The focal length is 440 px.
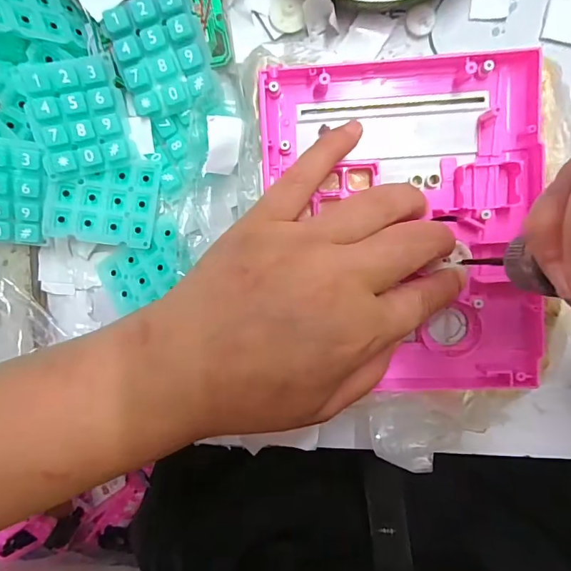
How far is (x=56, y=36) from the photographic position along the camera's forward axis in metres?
0.219

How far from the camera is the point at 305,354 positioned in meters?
0.167

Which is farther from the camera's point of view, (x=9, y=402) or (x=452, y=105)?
(x=452, y=105)

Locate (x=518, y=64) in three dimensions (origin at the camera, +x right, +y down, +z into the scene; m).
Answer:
(0.109, -0.104, 0.204)

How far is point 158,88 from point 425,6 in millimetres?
153

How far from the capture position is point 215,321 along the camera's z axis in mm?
171

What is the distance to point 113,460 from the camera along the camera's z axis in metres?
0.166

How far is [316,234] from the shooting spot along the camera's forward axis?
17.6 cm

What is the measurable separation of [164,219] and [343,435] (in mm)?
172

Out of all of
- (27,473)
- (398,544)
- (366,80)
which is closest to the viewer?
(27,473)

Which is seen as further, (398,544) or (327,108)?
(398,544)

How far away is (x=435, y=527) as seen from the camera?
0.933 feet

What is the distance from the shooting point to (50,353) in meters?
0.174

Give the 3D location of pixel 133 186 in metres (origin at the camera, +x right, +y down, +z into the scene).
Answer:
(-0.088, -0.057, 0.245)

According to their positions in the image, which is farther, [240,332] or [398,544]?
[398,544]

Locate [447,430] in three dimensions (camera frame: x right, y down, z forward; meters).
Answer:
(0.085, 0.075, 0.237)

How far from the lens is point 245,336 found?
167mm

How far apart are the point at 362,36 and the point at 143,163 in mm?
143

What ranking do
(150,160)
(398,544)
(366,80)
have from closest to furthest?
1. (366,80)
2. (150,160)
3. (398,544)

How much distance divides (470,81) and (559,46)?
0.237 ft

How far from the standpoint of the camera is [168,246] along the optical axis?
9.84 inches

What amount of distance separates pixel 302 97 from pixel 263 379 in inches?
5.58

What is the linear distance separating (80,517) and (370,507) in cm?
80.1
